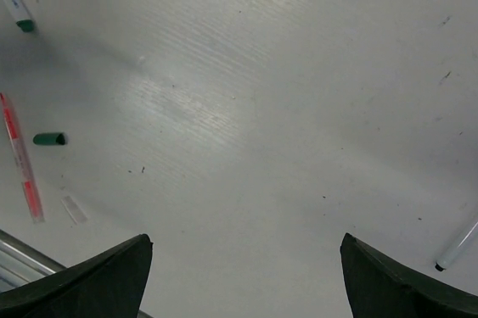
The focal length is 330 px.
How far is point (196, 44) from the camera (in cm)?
27.1
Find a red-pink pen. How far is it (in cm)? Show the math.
Position in the image: (18, 146)
Edge pixels: (3, 95), (39, 221)
Size in the image = √((39 - 3)² + (221 - 95)²) = 131 px
True size ≈ 14.4 cm
Depth = focal length · true size / size in the image = 330 · 14.4 / 131 = 36.3 cm
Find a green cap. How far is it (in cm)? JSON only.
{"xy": [25, 25], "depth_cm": 29.7}
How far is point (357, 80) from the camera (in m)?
0.251
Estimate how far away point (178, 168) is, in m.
0.319
